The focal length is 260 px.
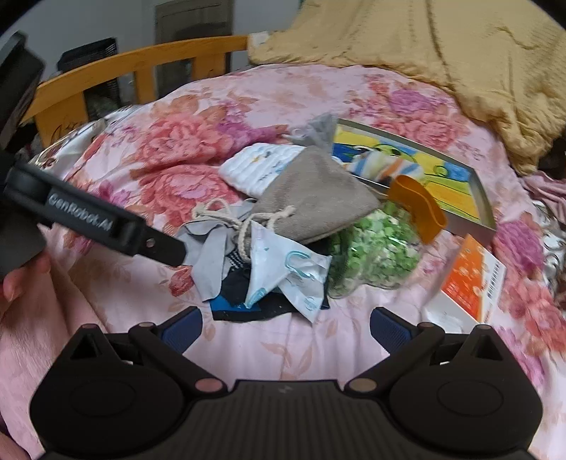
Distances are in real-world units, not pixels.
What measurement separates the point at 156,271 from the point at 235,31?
5.640 feet

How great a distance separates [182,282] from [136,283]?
0.158 ft

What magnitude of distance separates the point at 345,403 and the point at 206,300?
7.59 inches

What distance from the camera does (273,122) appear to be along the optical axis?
0.48 m

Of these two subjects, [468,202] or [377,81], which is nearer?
[468,202]

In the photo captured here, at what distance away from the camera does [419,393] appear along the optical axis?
4.9 cm

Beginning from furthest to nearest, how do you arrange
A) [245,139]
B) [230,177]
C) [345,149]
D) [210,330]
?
[345,149], [245,139], [230,177], [210,330]

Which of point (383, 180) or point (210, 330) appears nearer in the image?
point (210, 330)

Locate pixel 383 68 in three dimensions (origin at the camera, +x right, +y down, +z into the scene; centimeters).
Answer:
(31.1, -56.8, 65.4)

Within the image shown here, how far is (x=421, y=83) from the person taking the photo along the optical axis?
61.6cm

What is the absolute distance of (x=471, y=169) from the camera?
0.47 m

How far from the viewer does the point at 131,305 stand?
8.29 inches

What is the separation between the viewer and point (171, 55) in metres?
0.49

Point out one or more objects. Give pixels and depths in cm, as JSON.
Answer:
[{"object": "dark sock", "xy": [237, 287], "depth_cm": 24.4}, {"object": "orange scoop", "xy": [417, 209], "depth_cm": 29.4}, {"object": "pale grey rag", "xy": [212, 255], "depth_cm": 24.2}, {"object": "striped sock", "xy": [385, 166], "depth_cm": 35.9}, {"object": "wooden bed rail", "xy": [141, 71], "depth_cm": 45.4}, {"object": "orange-white carton", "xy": [474, 279], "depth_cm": 24.7}]

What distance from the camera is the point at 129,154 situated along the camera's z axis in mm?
335

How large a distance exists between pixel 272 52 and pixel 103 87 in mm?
1952

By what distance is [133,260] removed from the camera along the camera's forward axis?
0.24 meters

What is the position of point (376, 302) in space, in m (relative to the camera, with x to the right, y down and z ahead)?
(0.100, 0.062, 0.274)
